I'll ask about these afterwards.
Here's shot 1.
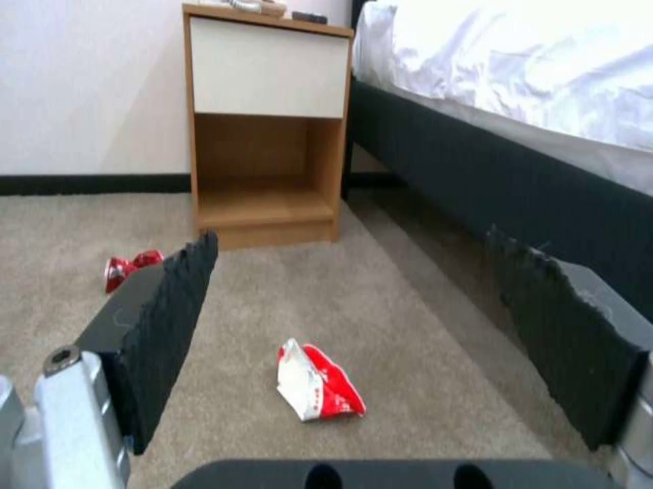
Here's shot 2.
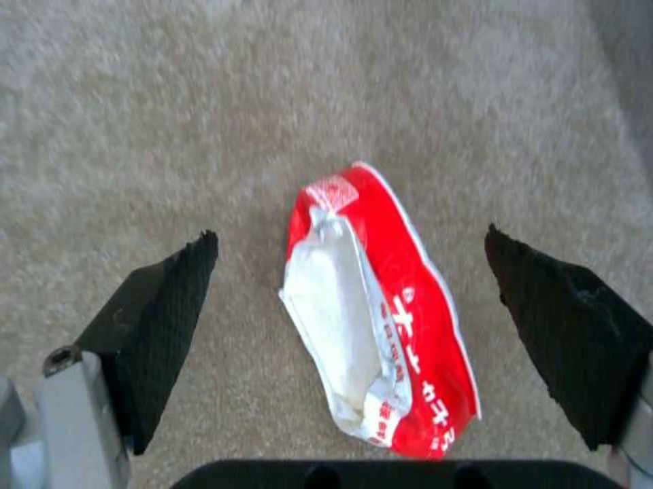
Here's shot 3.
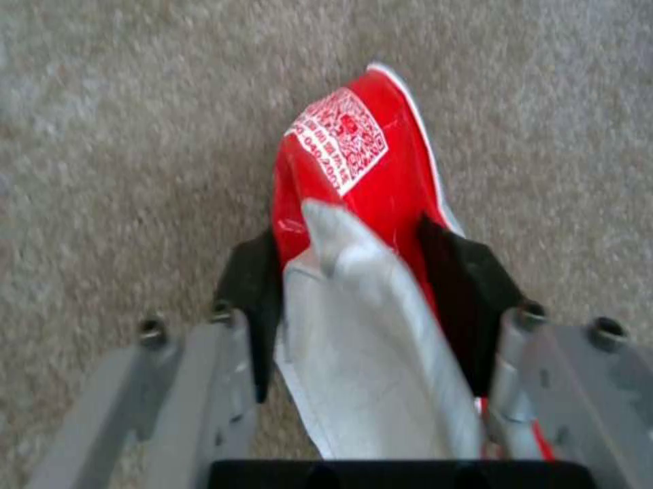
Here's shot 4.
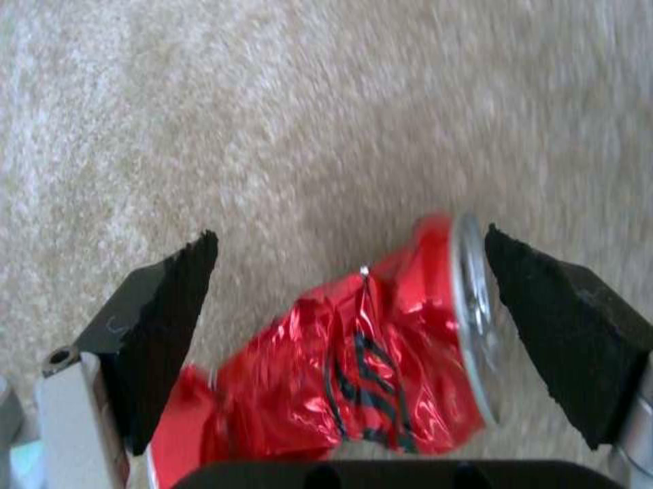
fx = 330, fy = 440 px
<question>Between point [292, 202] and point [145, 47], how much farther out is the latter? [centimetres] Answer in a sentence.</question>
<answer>Point [145, 47] is more remote from the camera than point [292, 202] by 3.3 centimeters.</answer>
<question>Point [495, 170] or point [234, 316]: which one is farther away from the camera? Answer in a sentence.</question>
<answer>Between point [234, 316] and point [495, 170], the one that lies farther from the camera is point [234, 316].</answer>
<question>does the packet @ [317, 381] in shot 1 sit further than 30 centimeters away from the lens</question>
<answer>yes</answer>
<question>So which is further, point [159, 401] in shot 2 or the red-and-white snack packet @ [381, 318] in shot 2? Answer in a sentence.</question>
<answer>Of the pair point [159, 401] in shot 2 and the red-and-white snack packet @ [381, 318] in shot 2, the one farther out is the red-and-white snack packet @ [381, 318] in shot 2.</answer>
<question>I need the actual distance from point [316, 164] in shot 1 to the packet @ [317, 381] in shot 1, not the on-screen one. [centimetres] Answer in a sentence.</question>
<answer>The distance from point [316, 164] in shot 1 to the packet @ [317, 381] in shot 1 is 64.3 centimeters.</answer>
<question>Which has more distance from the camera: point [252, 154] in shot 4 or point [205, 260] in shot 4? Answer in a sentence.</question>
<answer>As for point [205, 260] in shot 4 and point [252, 154] in shot 4, the farther away is point [252, 154] in shot 4.</answer>
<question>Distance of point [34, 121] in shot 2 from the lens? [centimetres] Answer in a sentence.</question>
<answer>Point [34, 121] in shot 2 appears at a camera distance of 20.4 centimeters.</answer>
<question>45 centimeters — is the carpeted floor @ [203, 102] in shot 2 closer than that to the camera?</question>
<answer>yes</answer>
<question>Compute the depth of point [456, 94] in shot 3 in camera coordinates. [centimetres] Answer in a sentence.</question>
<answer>The distance between the camera and point [456, 94] in shot 3 comes out to 15.7 centimeters.</answer>
